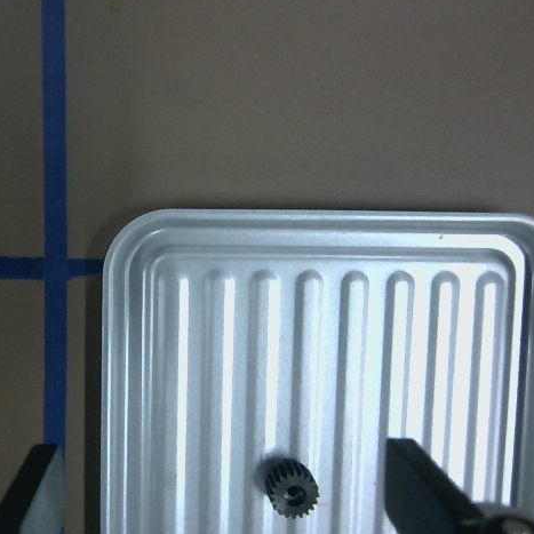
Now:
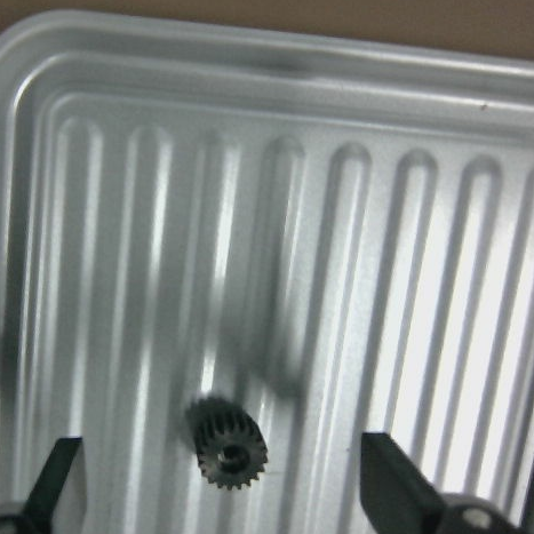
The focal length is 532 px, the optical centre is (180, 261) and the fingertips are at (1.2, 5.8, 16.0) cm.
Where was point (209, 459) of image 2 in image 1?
[278, 496]
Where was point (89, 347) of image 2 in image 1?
[186, 423]
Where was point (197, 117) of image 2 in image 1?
[249, 262]
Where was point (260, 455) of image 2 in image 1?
[313, 492]
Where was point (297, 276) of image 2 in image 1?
[326, 362]
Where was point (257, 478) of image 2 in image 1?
[313, 508]
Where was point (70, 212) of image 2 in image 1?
[169, 331]
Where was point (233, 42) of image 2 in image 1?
[270, 218]
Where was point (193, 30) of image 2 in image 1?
[243, 211]
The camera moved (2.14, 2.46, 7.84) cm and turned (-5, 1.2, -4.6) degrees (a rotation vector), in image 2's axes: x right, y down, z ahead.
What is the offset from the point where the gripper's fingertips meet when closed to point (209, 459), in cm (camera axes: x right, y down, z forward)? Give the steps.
In image 1: (278, 496)
Lens distortion: small
With the camera's turn undone = (278, 496) rotated by (5, -1.2, 4.6) degrees = (247, 448)
Parallax in x = 247 − 209 = 38 px
Pixels from centre = 247 − 180 = 67 px
Depth = (focal length × move right − pixels from centre × move ahead) ÷ parallax = (532 × 2.14 − 67 × 7.84) ÷ 38 = (1138.48 − 525.28) ÷ 38 = 613.2 ÷ 38 = 16.1 cm
Right of the camera = (x − centre x) × depth ÷ focal length = (209 − 180) × 16.1 ÷ 532 = 0.9 cm
Down from the camera = (y − centre y) × depth ÷ focal length = (459 − 261) × 16.1 ÷ 532 = 6.0 cm
Offset = (right, down, depth) − fingertips = (0.9, 6.0, 16.1) − (1.2, 5.8, 16.0) = (-0.3, 0.2, 0.1) cm
If I closed now, would that point be between the fingertips? yes
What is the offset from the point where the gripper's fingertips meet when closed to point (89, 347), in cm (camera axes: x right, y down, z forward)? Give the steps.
In image 1: (186, 423)
Lens distortion: small
With the camera's turn undone = (186, 423) rotated by (5, -1.2, 4.6) degrees = (164, 373)
Parallax in x = 164 − 89 = 75 px
Pixels from centre = 164 − 180 = -16 px
Depth = (focal length × move right − pixels from centre × move ahead) ÷ parallax = (532 × 2.14 − (-16) × 7.84) ÷ 75 = (1138.48 − (-125.44)) ÷ 75 = 1263.92 ÷ 75 = 16.9 cm
Right of the camera = (x − centre x) × depth ÷ focal length = (89 − 180) × 16.9 ÷ 532 = -2.9 cm
Down from the camera = (y − centre y) × depth ÷ focal length = (347 − 261) × 16.9 ÷ 532 = 2.7 cm
Offset = (right, down, depth) − fingertips = (-2.9, 2.7, 16.9) − (1.2, 5.8, 16.0) = (-4.1, -3.1, 0.9) cm
If I closed now, would that point be between the fingertips? no
